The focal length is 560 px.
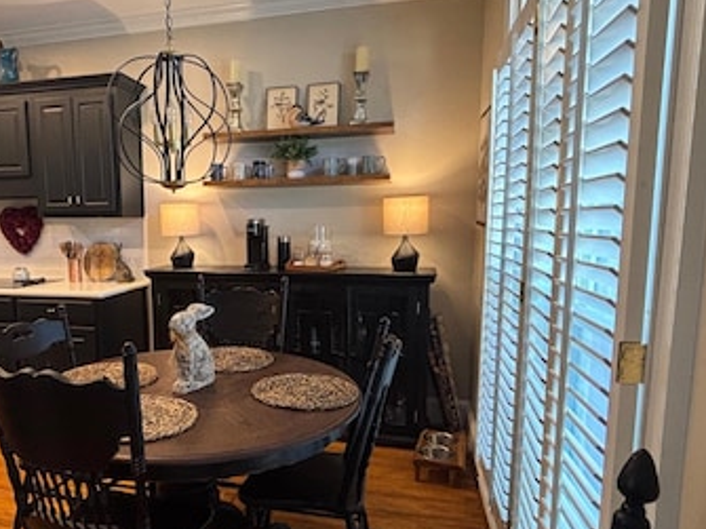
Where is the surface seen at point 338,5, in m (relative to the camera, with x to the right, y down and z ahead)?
(-0.14, -1.64, 3.67)

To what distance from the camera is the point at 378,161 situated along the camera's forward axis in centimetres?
367

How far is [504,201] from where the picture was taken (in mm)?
2466

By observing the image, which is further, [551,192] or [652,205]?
[551,192]

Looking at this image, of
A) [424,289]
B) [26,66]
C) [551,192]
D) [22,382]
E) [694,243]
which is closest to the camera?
[694,243]

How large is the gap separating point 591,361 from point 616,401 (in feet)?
0.73

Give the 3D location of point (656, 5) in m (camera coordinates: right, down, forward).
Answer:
(0.47, -0.42, 1.03)

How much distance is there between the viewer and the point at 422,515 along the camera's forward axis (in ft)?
8.68

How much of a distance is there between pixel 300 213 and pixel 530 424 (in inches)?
90.3

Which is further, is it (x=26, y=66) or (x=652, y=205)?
(x=26, y=66)

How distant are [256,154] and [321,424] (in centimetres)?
260

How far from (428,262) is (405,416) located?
102 cm

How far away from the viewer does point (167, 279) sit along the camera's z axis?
3.41 metres

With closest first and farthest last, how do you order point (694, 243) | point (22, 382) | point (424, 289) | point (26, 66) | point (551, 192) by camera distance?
point (694, 243) < point (22, 382) < point (551, 192) < point (424, 289) < point (26, 66)

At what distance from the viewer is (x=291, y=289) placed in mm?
3362

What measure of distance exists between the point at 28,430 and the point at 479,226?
8.96ft

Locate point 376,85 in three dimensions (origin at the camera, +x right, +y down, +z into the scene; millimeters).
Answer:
(104, -1143, 3729)

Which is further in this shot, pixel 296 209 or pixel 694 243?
pixel 296 209

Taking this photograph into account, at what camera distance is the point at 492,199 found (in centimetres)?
270

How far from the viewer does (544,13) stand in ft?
6.04

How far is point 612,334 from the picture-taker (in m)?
1.15

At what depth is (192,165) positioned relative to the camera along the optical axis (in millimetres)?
3886

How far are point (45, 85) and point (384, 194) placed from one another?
2435 mm
